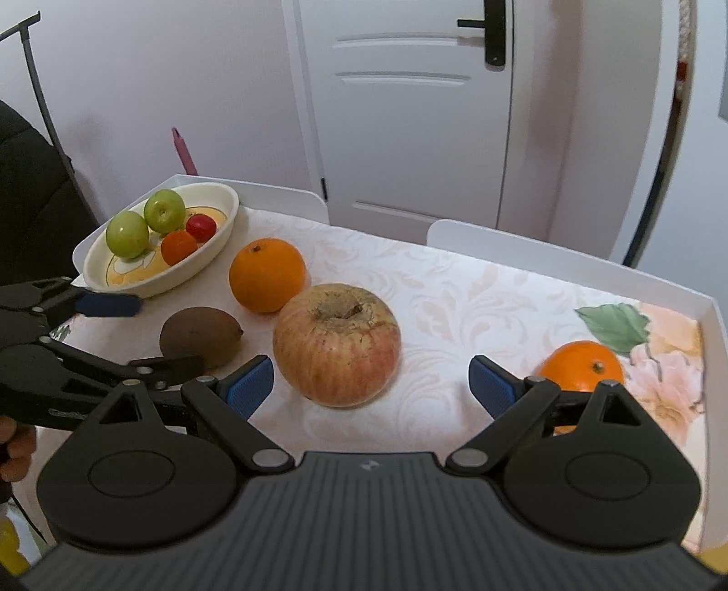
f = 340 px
How wide is the big apple, for grasping purposes?
Options: 69 mm | 158 mm | 104 mm | 240 mm
69 mm

What depth does the camera see the big apple at?
Options: 555 mm | 162 mm | 87 mm | 299 mm
162 mm

Distance of the pale patterned cloth from the lens?
Options: 249 mm | 407 mm | 1082 mm | 663 mm
249 mm

From where this photo was taken, how far away is the kiwi?
Options: 334 mm | 127 mm | 206 mm | 79 mm
206 mm

